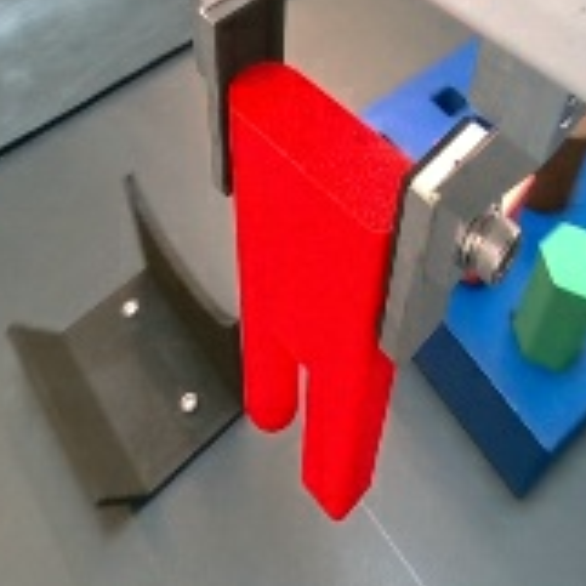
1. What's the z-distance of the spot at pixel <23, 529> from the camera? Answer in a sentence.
The distance between the lens and the spot at pixel <23, 529> is 13.3 inches.
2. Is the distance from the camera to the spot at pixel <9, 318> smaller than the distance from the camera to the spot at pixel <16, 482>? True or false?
False
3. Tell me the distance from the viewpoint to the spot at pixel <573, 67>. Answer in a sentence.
The spot at pixel <573, 67> is at a depth of 2.7 inches.
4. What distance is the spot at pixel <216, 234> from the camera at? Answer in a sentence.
Looking through the camera, the spot at pixel <216, 234> is about 17.9 inches away.
